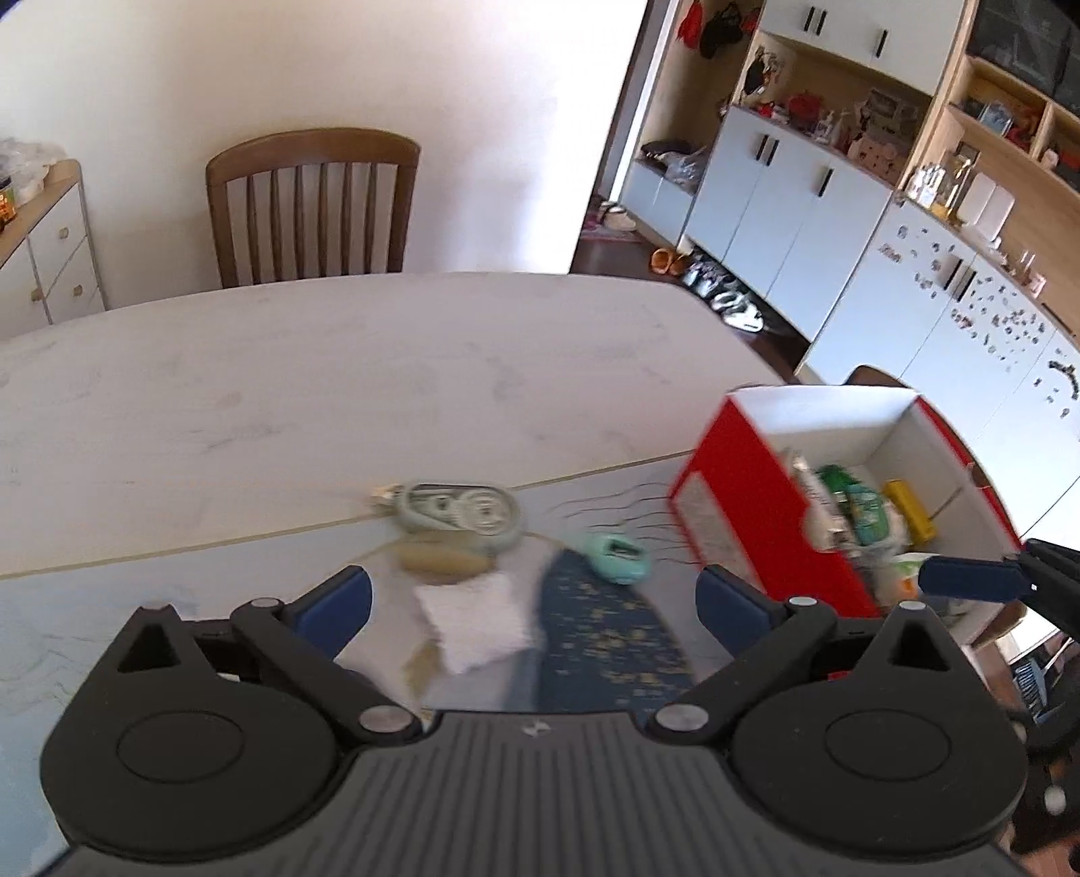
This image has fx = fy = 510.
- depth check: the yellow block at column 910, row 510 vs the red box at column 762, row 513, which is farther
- the yellow block
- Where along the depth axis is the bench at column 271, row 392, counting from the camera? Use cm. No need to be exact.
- 36 centimeters
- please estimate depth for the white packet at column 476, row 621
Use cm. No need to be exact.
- 26 centimeters
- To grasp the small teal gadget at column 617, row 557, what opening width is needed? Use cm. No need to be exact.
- 3 centimeters
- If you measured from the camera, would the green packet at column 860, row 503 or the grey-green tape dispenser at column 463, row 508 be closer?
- the grey-green tape dispenser
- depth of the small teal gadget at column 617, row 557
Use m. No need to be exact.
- 0.31 meters
